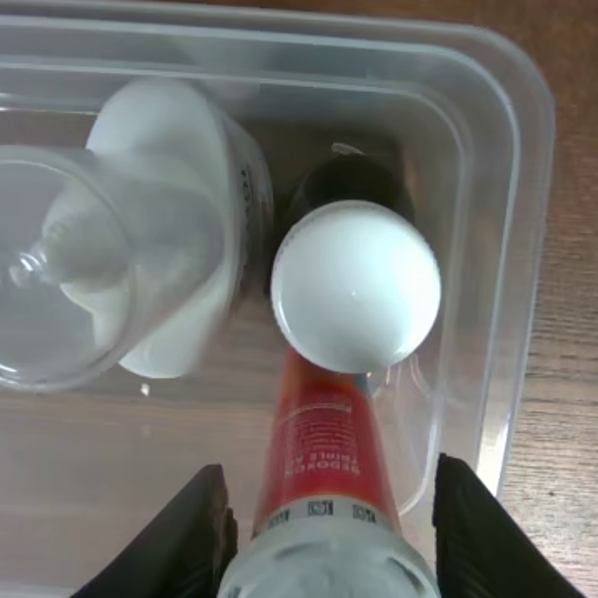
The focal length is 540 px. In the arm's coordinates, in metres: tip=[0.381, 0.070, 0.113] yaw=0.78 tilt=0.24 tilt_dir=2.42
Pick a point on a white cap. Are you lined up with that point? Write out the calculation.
White cap: pixel (355, 270)
Spot straight below the gripper: (307, 494)
Gap right in the image: about 0.008 m
Gap up in the image: about 0.038 m
Image right, in the arm's axes = (cos(yaw), sin(yaw)) = (cos(0.78), sin(0.78)) = (0.711, 0.703)
Image up, in the arm's axes = (-sin(yaw), cos(yaw)) = (-0.703, 0.711)
Move = gap right * image right + gap up * image up = 0.008 * (0.711, 0.703) + 0.038 * (-0.703, 0.711) = (-0.021, 0.033) m
New position = tip + move = (0.381, 0.070) + (-0.021, 0.033) = (0.360, 0.103) m
Distance to move = sqrt((-0.021)^2 + 0.033^2) = 0.039 m
Lined up (within 0.02 m)? 0.039 >= 0.02, so no
